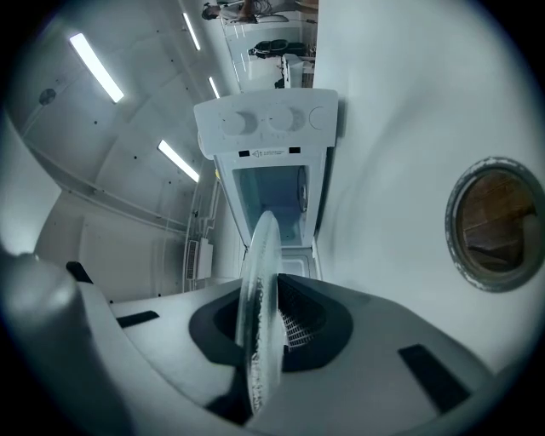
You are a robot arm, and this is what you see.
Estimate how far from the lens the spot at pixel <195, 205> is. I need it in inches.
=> about 115.0 inches
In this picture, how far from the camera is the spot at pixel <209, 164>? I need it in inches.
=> about 135.0 inches
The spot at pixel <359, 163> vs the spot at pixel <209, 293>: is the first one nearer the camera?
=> no
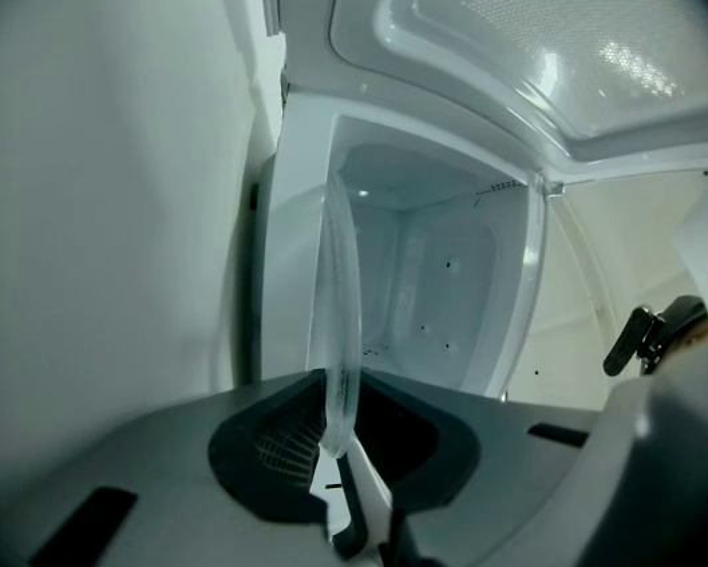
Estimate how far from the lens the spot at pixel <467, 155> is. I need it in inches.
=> about 4.6 inches
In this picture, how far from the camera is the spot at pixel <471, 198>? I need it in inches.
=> about 8.0 inches
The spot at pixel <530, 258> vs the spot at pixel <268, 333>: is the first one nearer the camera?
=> no
